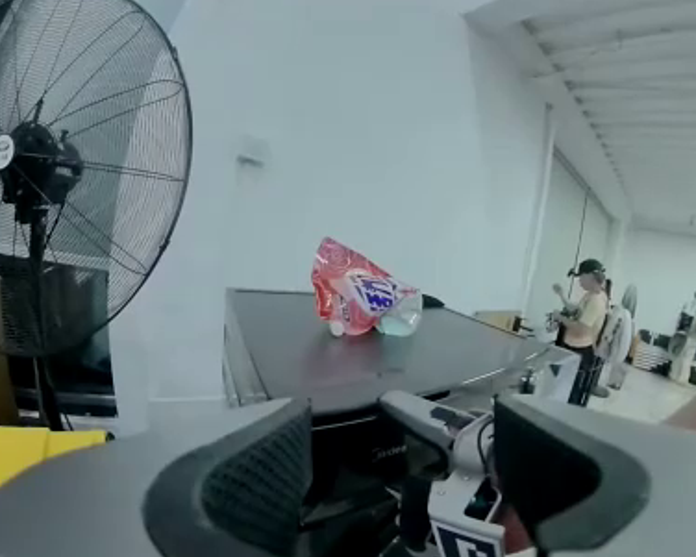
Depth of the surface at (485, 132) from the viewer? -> 136.8 centimetres
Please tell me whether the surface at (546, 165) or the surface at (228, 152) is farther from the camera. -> the surface at (546, 165)
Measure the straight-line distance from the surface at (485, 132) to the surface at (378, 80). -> 77.6 centimetres
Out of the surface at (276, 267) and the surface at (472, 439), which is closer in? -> the surface at (472, 439)
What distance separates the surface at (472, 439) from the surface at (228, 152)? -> 97.9 centimetres
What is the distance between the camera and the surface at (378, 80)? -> 100.6 centimetres
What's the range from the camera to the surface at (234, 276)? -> 94.5 centimetres
